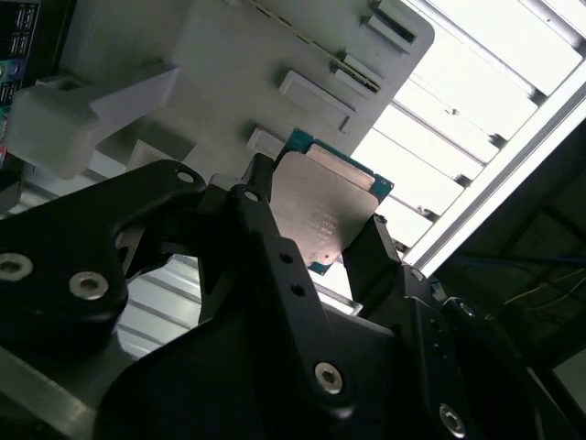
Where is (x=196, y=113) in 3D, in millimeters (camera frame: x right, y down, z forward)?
(-72, -79, 272)

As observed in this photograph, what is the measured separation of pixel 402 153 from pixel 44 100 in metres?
0.241

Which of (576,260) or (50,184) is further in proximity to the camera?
(576,260)

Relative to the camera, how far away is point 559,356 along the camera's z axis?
3.845 feet

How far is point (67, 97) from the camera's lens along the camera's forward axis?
0.481 feet

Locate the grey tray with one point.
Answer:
[229,55]

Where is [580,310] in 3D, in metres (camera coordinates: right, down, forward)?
(1.121, 0.357, 1.388)

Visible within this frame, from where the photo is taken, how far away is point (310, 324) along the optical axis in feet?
0.229

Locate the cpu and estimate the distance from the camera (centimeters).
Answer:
(326,194), 13.9 centimeters

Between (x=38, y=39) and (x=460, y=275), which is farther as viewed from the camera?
(x=460, y=275)

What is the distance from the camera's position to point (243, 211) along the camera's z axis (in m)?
0.098

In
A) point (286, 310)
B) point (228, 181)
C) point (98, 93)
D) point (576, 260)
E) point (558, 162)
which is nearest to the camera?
point (286, 310)

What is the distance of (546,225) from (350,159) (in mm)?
1348

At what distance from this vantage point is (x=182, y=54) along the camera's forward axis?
25.3 cm

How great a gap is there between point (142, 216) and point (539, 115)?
0.305 metres

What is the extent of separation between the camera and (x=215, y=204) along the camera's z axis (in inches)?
4.28

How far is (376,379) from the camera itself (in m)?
0.075

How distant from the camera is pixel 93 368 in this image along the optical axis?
0.058 metres

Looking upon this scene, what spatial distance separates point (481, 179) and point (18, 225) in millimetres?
316

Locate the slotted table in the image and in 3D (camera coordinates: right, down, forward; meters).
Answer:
(477, 111), at (0.143, -0.082, 0.276)
